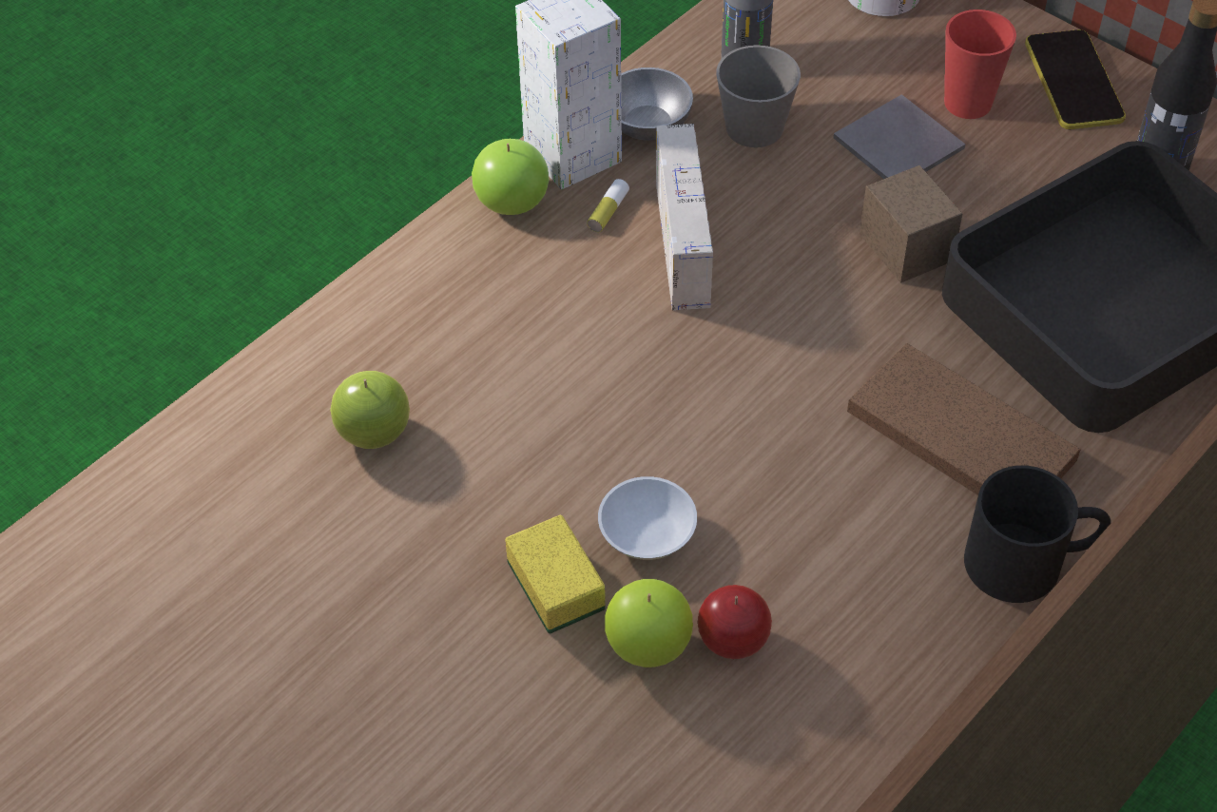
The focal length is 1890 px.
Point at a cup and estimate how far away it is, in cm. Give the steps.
Location: (975, 61)
Opposite edges: (945, 63), (1006, 64)
Size in the image = √((1006 − 945)² + (64 − 63)²) = 61 px
Actual size ≈ 6.5 cm
Distance = focal length × actual size ÷ size in the image = 1890 × 6.5 ÷ 61 = 201.4 cm
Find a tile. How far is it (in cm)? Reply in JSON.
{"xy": [898, 139], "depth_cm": 203.7}
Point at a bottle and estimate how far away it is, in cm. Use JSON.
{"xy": [1184, 88], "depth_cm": 187.7}
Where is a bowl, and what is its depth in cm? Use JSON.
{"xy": [652, 101], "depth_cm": 207.8}
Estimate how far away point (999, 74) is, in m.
2.018
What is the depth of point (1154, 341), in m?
1.861
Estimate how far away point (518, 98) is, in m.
3.465
